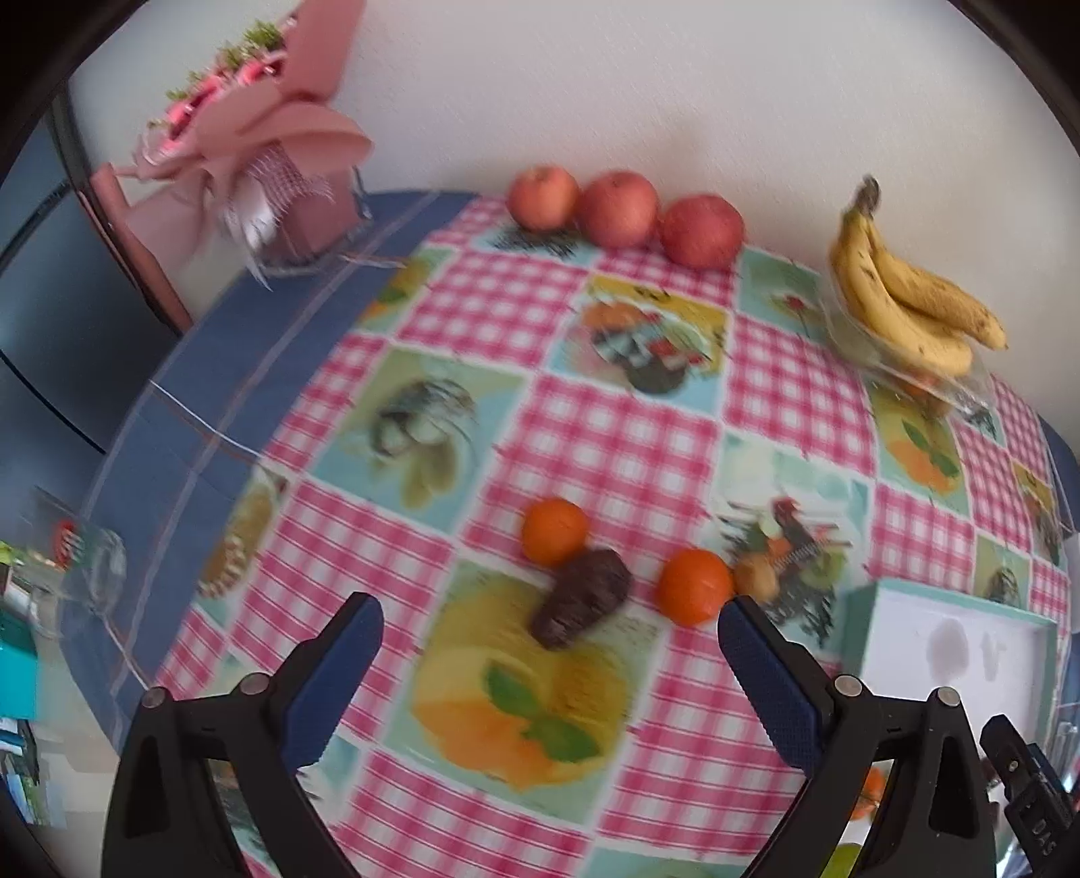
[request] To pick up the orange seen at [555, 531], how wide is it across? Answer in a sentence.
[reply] My estimate is 3.3 centimetres.
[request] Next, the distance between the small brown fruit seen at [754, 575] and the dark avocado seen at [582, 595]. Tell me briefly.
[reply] Approximately 9.0 centimetres.
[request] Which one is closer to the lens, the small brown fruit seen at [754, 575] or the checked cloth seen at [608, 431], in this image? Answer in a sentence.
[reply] That would be the small brown fruit.
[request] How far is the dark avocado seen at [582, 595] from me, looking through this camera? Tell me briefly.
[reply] Approximately 17.7 centimetres.
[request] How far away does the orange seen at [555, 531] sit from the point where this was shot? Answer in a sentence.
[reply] It's roughly 19.5 centimetres from the lens.
